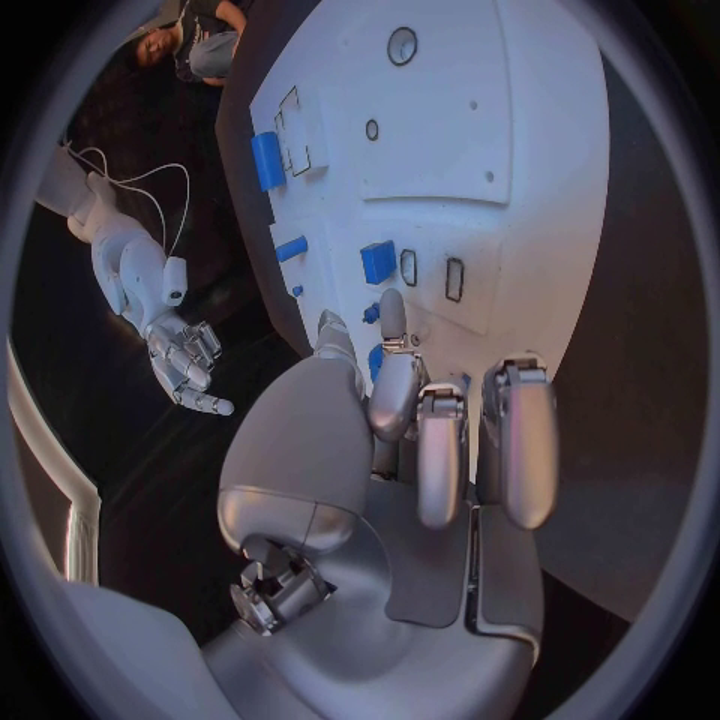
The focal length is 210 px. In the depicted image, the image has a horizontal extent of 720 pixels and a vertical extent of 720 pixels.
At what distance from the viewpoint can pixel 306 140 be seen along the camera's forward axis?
13.3 centimetres

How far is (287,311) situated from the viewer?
0.427 metres

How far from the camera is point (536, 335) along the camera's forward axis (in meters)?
0.098

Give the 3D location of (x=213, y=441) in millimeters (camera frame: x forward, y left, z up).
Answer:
(651, 591, -252)

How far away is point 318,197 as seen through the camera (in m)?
0.182

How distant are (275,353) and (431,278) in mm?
972

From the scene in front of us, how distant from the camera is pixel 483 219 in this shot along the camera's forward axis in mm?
93

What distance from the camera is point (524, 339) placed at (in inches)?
4.14

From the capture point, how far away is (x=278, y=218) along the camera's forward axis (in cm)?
26.6

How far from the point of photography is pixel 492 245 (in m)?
0.094

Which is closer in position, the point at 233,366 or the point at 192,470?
the point at 192,470

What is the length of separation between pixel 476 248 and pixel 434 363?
9.3 cm

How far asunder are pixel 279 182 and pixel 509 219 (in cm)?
24.3

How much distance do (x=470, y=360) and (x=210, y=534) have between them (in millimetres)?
750

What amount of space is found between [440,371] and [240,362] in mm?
1064

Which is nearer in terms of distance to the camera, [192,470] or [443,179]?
[443,179]

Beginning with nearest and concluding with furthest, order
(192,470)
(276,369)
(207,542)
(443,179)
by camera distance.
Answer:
(443,179)
(207,542)
(192,470)
(276,369)

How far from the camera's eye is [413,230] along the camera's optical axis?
12.5 centimetres

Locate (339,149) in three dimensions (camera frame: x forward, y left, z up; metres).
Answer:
(0.135, 0.020, 0.142)

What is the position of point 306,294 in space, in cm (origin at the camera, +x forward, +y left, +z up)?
(28.5, 8.3, 7.8)

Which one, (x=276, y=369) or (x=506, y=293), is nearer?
(x=506, y=293)

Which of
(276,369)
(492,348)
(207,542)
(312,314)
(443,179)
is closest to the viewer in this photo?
(443,179)

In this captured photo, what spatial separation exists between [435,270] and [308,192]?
160 mm
